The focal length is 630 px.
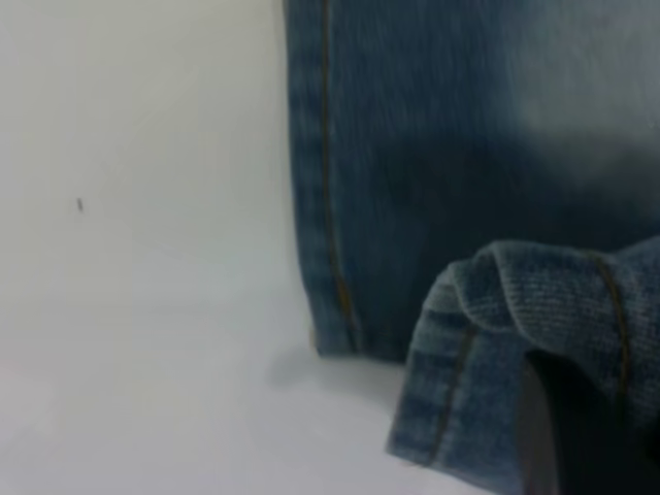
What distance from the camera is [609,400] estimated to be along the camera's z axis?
4.17 inches

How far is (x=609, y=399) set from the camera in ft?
0.349

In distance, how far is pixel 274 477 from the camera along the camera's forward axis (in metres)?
0.196

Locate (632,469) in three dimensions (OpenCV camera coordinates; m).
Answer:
(0.040, 0.029, 0.087)

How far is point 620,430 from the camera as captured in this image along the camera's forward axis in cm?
9.7

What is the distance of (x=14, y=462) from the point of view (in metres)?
0.210

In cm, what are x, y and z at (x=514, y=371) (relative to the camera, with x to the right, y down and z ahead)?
(4.2, 2.7, 14.9)

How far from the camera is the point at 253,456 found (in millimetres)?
198

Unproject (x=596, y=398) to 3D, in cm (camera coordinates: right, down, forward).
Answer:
(4.3, 2.4, 10.6)

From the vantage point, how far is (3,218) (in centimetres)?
22.4

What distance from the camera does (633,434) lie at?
9.7 cm

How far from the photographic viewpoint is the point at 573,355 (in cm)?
11.6
